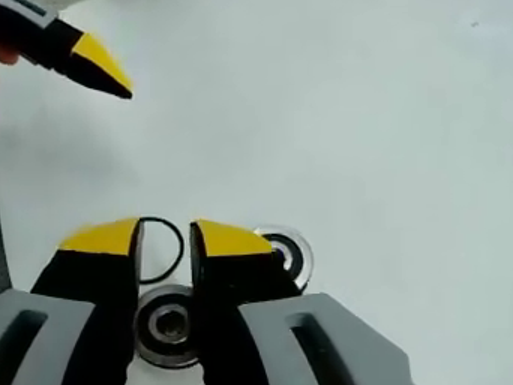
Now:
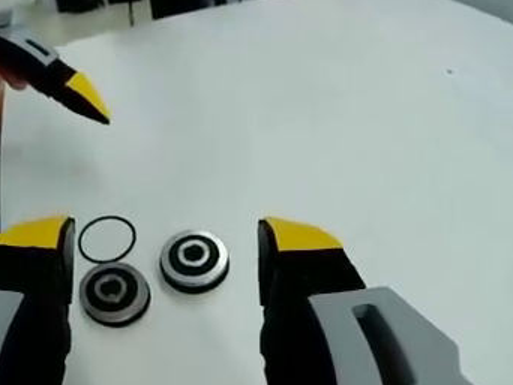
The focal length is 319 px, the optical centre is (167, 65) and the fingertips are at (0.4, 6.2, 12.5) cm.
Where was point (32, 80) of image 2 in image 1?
[26, 50]
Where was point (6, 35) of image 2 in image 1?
out of view
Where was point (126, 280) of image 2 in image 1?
[189, 310]
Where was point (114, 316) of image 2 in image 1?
[180, 359]
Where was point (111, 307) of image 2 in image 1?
[175, 349]
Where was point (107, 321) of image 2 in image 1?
[166, 365]
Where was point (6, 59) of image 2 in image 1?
out of view
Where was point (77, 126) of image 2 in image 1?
[83, 104]
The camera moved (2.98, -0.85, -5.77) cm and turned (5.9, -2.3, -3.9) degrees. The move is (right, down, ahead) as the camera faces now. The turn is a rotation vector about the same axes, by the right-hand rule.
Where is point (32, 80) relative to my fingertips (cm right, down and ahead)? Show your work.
Same point in image 1: (26, 50)
Lens distortion: small
Without the rotation = (26, 50) rotated by (-5.9, 2.3, 3.9) degrees = (41, 74)
Parallax in x = 41 - 32 = 9 px, too small to triangulate
Estimated depth: about 25.4 cm
Right of the camera: about -11.5 cm
Down from the camera: about 1.2 cm
Offset = (right, down, depth) - fingertips = (-11.5, 1.2, 25.4) - (0.4, 6.2, 12.5) = (-11.9, -5.0, 12.9) cm
If I closed now, would that point be between the fingertips? no
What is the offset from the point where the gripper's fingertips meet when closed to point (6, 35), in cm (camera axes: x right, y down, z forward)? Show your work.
Same point in image 1: out of view, so can't triangulate
Estimated depth: about 24.5 cm
Right of the camera: about -13.6 cm
Down from the camera: about -2.6 cm
Offset = (right, down, depth) - fingertips = (-13.6, -2.6, 24.5) - (0.4, 6.2, 12.5) = (-14.0, -8.8, 12.0) cm
If I closed now, would that point be between the fingertips? no
